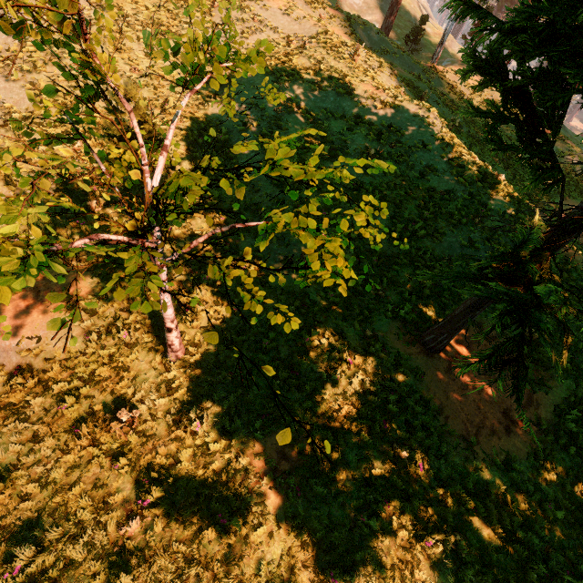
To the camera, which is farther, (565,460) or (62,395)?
(565,460)

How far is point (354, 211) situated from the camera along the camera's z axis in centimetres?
400

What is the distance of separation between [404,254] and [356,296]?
2615 millimetres

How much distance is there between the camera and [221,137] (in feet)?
39.3

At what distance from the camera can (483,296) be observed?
11.5 ft

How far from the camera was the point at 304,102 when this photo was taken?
1319 centimetres

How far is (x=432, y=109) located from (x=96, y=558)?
18484mm

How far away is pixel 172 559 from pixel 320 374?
14.7 feet

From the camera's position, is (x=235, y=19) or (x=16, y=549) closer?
(x=16, y=549)

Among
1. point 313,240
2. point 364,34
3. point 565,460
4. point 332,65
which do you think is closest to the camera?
point 313,240

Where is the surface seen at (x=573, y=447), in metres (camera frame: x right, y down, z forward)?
(7.27, 4.03, 7.51)

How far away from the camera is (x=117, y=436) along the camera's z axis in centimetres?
607

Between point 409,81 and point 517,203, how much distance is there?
13569 millimetres

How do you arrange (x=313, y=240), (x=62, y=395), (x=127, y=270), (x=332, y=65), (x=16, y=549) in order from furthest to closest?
(x=332, y=65) → (x=62, y=395) → (x=16, y=549) → (x=313, y=240) → (x=127, y=270)

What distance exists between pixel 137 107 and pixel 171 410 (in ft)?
25.1

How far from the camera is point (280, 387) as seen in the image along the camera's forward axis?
7270mm

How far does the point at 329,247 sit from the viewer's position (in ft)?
15.2

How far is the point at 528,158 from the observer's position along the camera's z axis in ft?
17.7

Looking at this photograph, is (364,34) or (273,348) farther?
(364,34)

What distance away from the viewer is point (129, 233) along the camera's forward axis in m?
4.77

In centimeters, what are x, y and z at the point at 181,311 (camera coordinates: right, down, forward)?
(-306, 57, 812)

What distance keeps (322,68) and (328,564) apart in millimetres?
18091

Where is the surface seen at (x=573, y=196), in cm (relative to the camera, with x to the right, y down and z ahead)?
(2055, -694, 2125)
